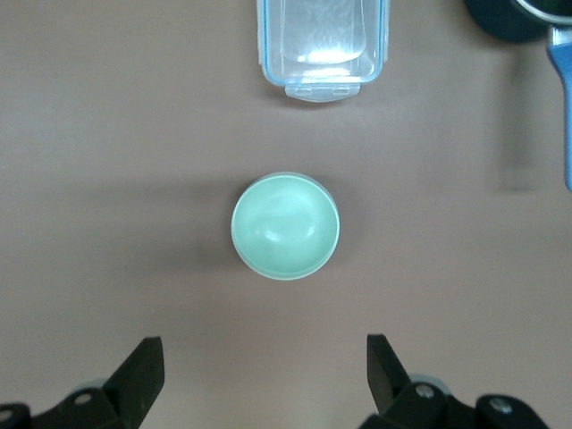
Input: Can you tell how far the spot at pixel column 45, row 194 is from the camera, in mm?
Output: 476 mm
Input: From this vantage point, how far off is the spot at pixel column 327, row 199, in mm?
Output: 440 mm
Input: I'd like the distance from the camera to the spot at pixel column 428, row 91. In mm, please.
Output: 437 mm
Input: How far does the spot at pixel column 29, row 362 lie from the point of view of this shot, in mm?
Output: 531 mm
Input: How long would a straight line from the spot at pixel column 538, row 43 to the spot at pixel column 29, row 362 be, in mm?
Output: 842 mm
